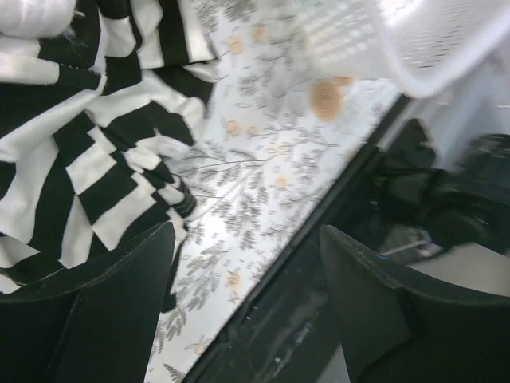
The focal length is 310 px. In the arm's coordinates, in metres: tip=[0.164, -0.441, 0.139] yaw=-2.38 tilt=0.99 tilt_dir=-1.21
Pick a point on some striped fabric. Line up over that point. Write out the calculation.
Striped fabric: pixel (85, 143)
Where the gripper would land: (182, 218)
Offset right in the picture ≈ -0.065 m
Offset up in the picture ≈ 0.044 m
Picture right, in the arm's axes = (cos(yaw), sin(yaw)) = (cos(-2.38), sin(-2.38)) = (-0.724, -0.690)
Picture up, in the arm's axes = (-sin(yaw), cos(yaw)) = (0.690, -0.724)
Move = offset right * picture right + offset up * picture up = -0.065 * (-0.724, -0.690) + 0.044 * (0.690, -0.724) = (0.077, 0.013) m
Target = tip + move = (0.164, -0.441) + (0.077, 0.013) = (0.241, -0.428) m
Distance to move = sqrt(0.077^2 + 0.013^2) = 0.078 m
Lined up before moving (within 0.02 m)? 0.078 >= 0.02, so no
